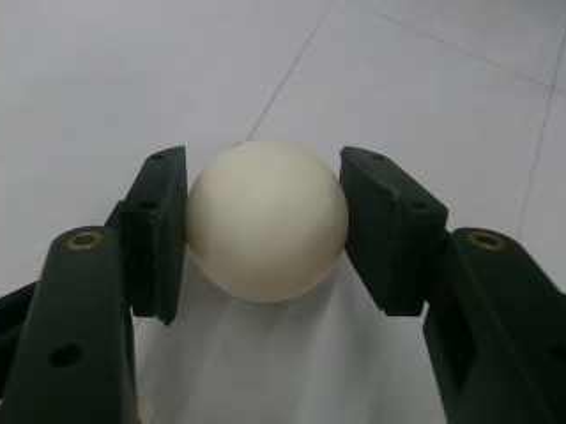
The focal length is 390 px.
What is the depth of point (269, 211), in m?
0.084
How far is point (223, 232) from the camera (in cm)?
8.6
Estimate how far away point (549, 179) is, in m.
0.132
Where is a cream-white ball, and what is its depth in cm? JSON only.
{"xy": [267, 219], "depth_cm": 8.4}
